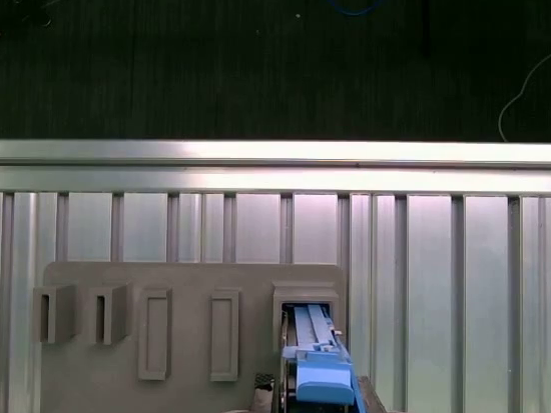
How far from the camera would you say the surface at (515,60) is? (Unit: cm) I'd say 110cm.
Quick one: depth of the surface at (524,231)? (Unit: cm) It's 27cm away.
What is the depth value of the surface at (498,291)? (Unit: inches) The depth is 11in.
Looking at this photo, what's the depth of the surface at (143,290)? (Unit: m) It's roughly 0.26m from the lens.
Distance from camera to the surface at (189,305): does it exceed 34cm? nope
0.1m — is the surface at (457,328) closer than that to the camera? nope
